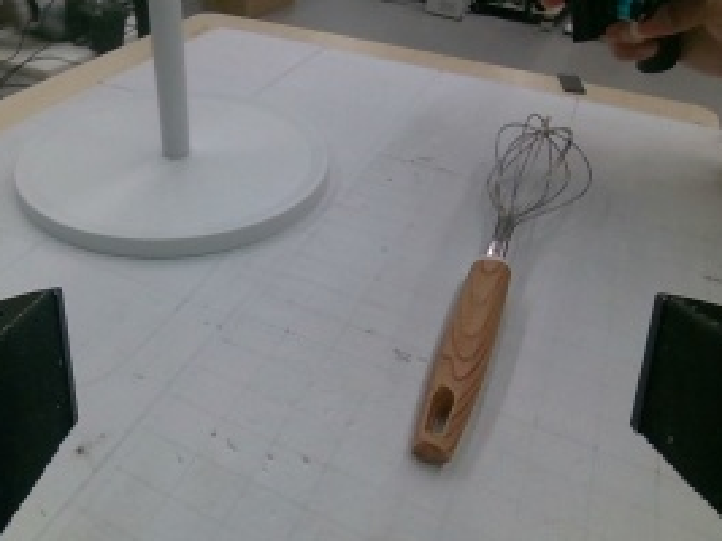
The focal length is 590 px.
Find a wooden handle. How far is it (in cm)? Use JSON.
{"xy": [463, 355], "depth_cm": 25.8}
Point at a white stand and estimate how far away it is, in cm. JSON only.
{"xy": [136, 196], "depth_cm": 35.9}
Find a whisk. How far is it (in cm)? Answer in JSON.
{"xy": [539, 179], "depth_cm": 42.2}
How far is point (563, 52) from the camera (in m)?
2.539
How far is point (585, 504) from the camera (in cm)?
22.5
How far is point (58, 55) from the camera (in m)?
2.231
